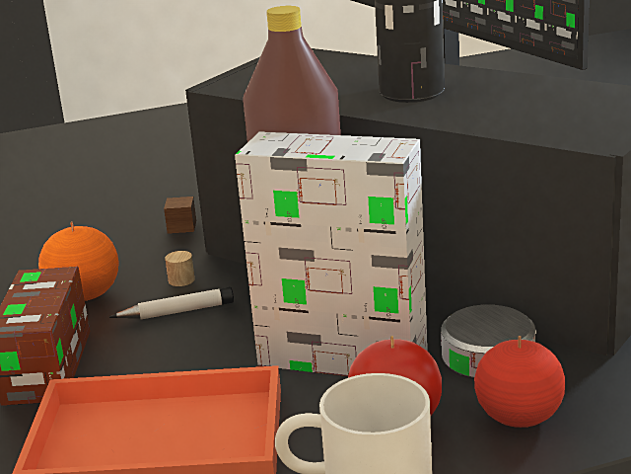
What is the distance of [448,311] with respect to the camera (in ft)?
3.649

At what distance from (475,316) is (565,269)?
9.2cm

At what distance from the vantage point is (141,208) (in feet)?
4.653

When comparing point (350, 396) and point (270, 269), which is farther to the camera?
point (270, 269)

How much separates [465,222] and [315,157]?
0.626 feet

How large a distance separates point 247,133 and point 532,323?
313mm

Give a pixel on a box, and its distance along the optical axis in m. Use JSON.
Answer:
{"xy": [331, 246], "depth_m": 0.971}

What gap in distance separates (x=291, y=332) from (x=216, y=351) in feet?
0.321

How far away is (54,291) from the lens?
1.058m

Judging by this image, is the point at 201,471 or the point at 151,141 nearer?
the point at 201,471

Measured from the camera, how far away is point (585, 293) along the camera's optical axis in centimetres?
101.3

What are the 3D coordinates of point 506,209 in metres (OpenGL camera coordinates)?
(0.174, 0.025, -1.027)

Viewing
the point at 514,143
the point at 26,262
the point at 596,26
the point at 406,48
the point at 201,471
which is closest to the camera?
the point at 201,471

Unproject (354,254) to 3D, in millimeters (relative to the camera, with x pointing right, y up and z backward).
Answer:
(34, -15, -968)

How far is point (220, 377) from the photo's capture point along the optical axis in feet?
3.280

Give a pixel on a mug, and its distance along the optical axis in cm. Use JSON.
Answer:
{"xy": [367, 413], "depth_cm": 89.4}

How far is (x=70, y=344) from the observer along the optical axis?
105.3cm

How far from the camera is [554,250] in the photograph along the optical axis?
101.4 centimetres

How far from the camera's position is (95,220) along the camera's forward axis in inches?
54.91
